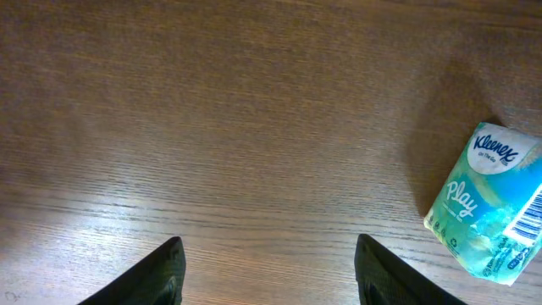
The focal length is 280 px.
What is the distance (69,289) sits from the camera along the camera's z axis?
240 mm

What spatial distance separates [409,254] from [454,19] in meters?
0.158

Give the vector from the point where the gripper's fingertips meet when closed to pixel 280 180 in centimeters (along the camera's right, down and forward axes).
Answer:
(0.7, -1.5, 9.4)

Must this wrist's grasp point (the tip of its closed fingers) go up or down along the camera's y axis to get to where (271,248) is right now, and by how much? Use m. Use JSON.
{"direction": "down", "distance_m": 0.039}

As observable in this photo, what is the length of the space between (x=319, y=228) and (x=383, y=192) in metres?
0.051

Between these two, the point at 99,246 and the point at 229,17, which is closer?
the point at 229,17

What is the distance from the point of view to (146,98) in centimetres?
17.7

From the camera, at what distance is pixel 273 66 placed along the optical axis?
16.4 cm

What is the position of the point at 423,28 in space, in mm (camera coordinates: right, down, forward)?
(84, -70, 152)

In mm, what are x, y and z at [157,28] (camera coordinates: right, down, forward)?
(-67, -74, 162)

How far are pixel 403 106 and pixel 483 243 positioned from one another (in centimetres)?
8.5

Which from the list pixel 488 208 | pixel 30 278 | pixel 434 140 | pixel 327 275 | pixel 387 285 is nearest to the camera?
pixel 387 285

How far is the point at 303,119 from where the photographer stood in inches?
6.86

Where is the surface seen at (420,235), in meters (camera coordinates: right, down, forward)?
(0.107, 0.059, 0.196)

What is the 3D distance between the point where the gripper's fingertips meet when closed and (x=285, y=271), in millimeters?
135

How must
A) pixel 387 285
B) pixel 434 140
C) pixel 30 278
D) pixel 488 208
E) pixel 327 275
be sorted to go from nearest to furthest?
pixel 387 285, pixel 488 208, pixel 434 140, pixel 327 275, pixel 30 278

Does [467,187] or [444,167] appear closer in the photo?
[467,187]

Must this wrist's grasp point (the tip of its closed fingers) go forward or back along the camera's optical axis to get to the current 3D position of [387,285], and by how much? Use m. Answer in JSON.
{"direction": "back", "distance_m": 0.025}

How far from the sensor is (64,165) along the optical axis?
0.647 feet

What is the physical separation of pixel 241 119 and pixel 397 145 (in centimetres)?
10.1

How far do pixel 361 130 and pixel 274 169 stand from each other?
0.062 metres

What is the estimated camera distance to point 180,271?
9.1cm

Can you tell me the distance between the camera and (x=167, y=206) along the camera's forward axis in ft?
0.666

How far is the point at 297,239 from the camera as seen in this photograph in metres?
0.205

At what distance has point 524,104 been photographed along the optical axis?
162 mm

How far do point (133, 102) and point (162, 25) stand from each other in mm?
52

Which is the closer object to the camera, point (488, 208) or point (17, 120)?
point (488, 208)
